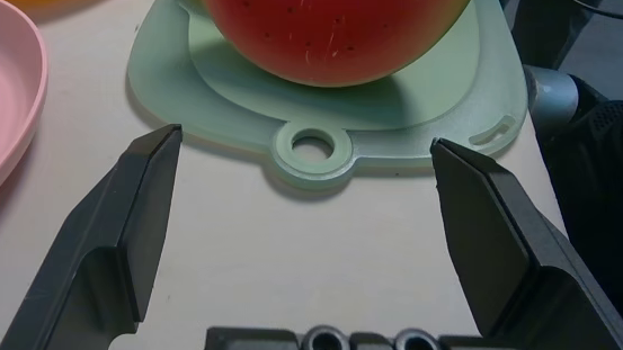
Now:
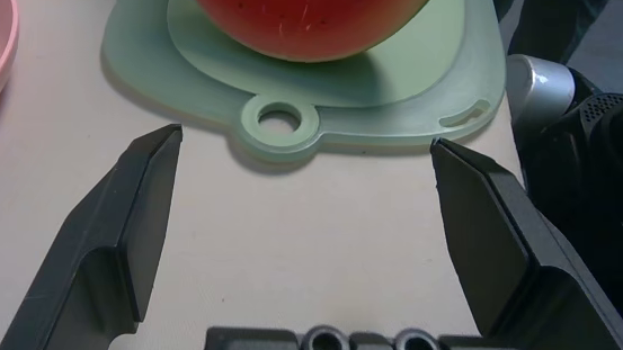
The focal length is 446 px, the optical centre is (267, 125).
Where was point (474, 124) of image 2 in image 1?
[502, 140]
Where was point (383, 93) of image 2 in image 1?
[411, 115]
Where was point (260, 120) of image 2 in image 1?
[294, 148]
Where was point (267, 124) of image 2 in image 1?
[301, 151]
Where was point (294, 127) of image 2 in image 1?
[328, 153]
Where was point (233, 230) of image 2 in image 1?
[278, 260]
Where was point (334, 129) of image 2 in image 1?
[367, 153]
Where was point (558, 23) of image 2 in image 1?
[552, 25]
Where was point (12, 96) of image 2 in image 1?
[43, 134]
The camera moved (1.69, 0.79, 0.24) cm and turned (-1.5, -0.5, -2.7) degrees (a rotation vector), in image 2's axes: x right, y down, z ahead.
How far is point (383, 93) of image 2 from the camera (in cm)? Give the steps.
In image 1: (411, 115)
Lens distortion: small
Corrected for the turn = (411, 115) rotated by (1.5, 0.5, 2.7) degrees = (416, 110)
Parallax in x = 416 - 383 = 33 px
Pixels from centre = 416 - 267 = 149 px
Depth = (focal length · move right - pixels from centre · move ahead) / parallax = (446 · 1.69 - 149 · 0.24) / 33 = (753.74 - 35.76) / 33 = 717.98 / 33 = 21.8 cm
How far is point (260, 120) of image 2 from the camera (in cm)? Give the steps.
In image 1: (294, 148)
Lens distortion: small
Corrected for the turn = (294, 148) rotated by (1.5, 0.5, 2.7) degrees = (297, 138)
Parallax in x = 297 - 260 = 37 px
Pixels from centre = 297 - 267 = 30 px
Depth = (focal length · move right - pixels from centre · move ahead) / parallax = (446 · 1.69 - 30 · 0.24) / 37 = (753.74 - 7.2) / 37 = 746.54 / 37 = 20.2 cm
